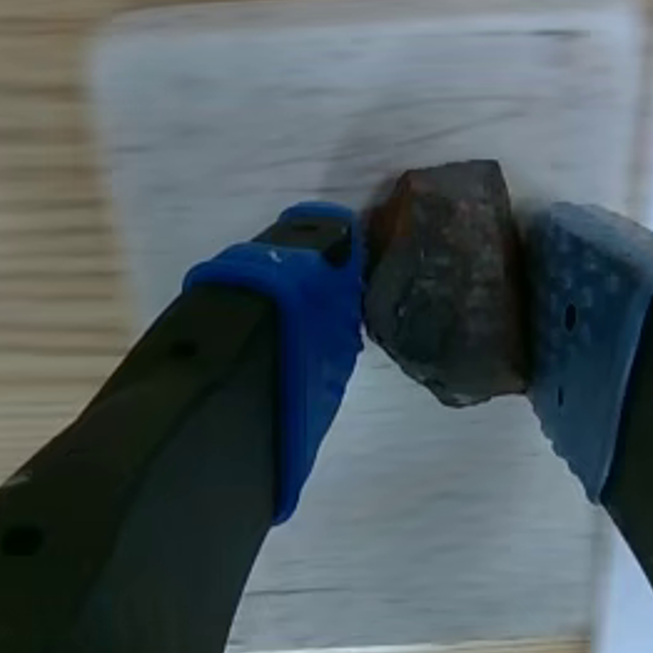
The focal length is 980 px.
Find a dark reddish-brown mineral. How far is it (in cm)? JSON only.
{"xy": [442, 300], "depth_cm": 13.1}
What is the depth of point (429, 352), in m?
0.13
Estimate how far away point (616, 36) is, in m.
0.11
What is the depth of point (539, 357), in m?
0.14
